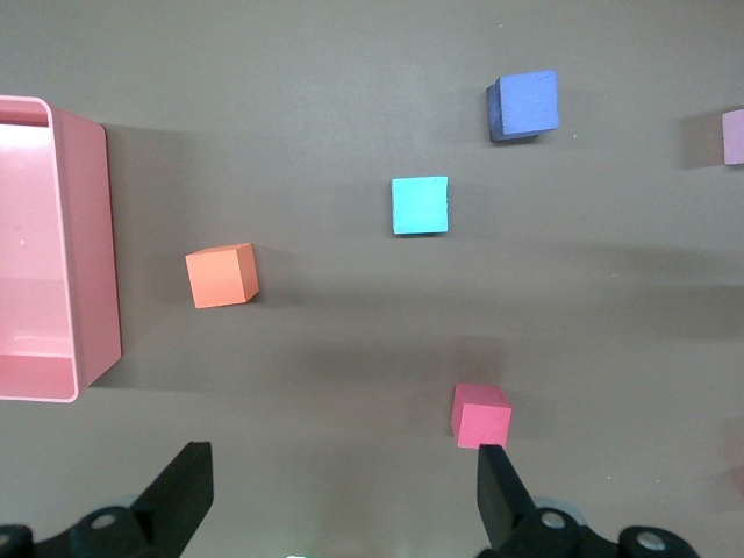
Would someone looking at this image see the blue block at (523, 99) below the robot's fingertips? No.
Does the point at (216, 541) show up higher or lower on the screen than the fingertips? Lower.
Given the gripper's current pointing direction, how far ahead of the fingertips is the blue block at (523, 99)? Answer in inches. 12.7 inches.
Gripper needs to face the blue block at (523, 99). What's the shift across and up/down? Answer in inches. 6.4 inches right; 8.9 inches up.
